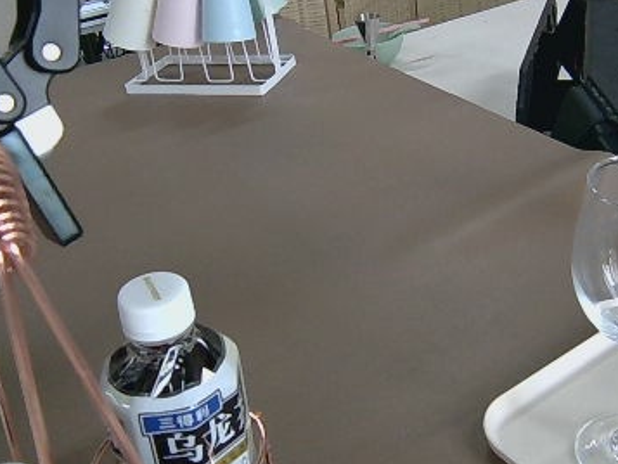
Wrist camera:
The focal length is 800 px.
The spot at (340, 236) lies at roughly 77.6 cm from the camera.
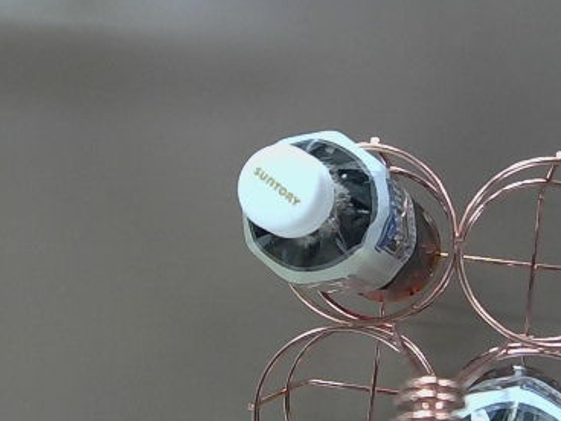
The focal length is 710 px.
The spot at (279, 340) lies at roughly 49.4 cm from the camera.
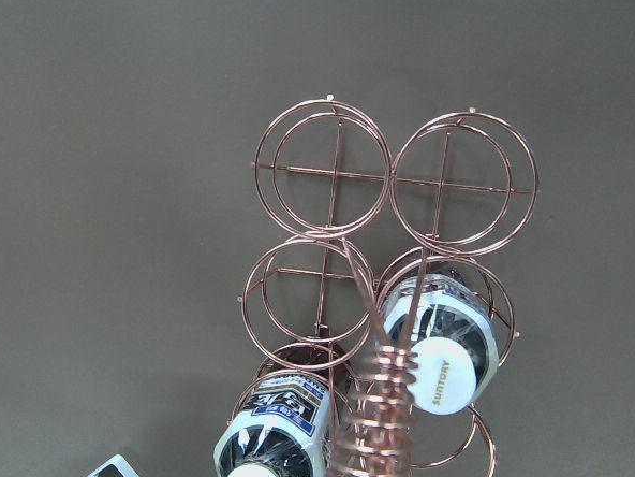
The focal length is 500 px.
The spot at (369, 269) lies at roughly 42.5 cm from the camera.
